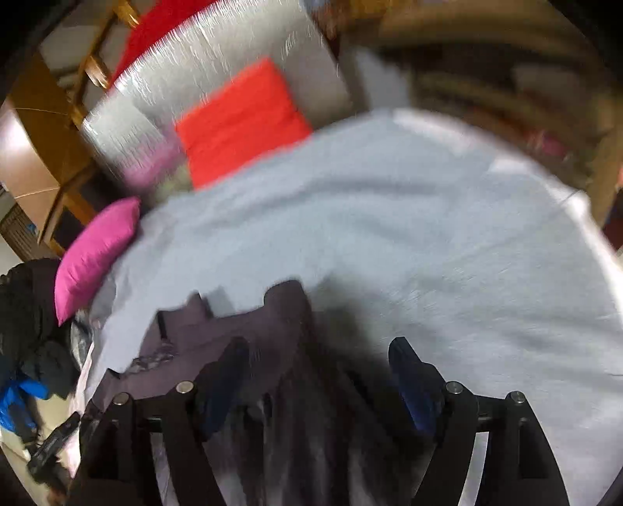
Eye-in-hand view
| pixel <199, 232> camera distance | 41.0 cm |
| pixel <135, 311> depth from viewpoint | 38.3 cm |
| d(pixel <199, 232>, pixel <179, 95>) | 64.1 cm |
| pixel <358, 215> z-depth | 24.6 cm |
